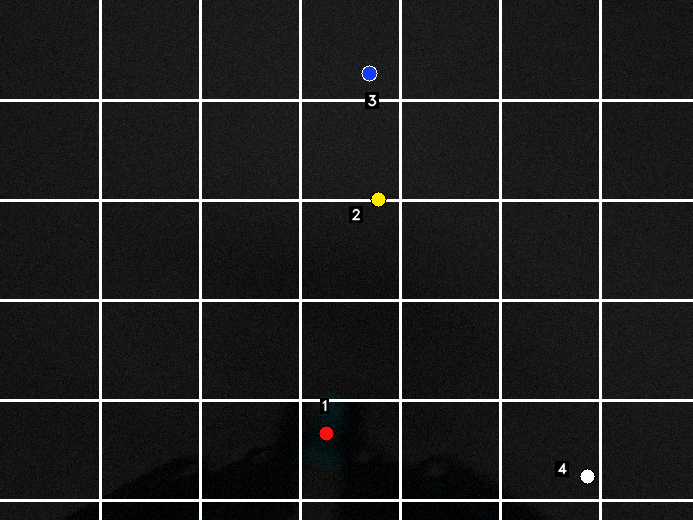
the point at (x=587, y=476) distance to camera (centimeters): 20.3
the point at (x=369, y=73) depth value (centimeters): 16.9
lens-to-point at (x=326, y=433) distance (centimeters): 15.3
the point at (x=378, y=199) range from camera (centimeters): 17.8
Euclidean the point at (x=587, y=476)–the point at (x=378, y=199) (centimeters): 16.8
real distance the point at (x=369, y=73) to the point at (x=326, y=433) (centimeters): 14.1
